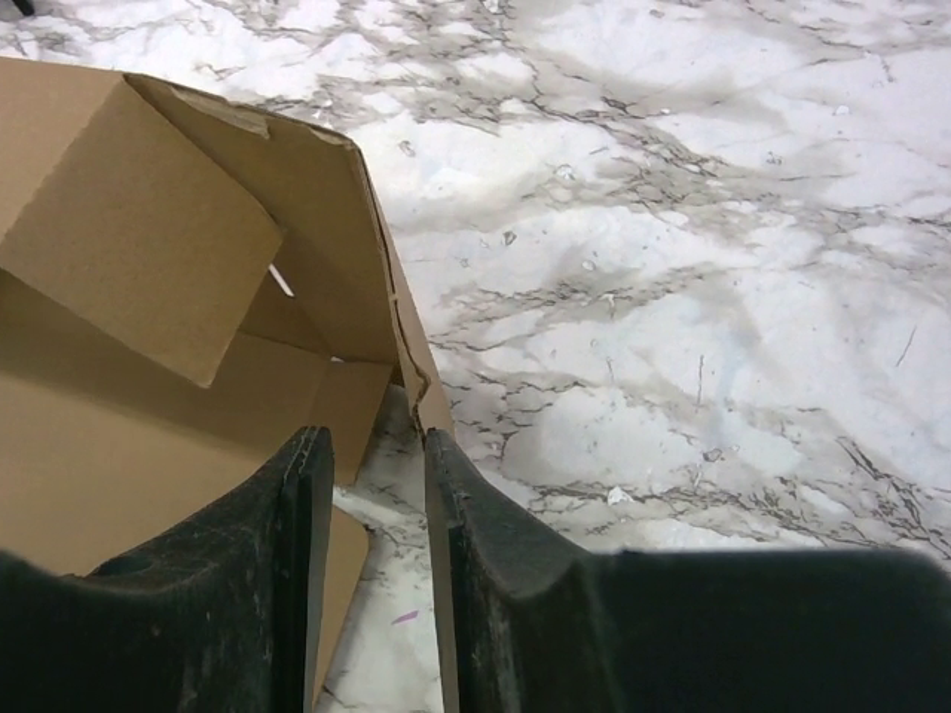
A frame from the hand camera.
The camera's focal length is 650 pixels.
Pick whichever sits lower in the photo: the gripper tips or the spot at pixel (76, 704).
The spot at pixel (76, 704).
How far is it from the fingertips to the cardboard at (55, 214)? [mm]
89 mm.
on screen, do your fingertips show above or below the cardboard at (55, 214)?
Below.
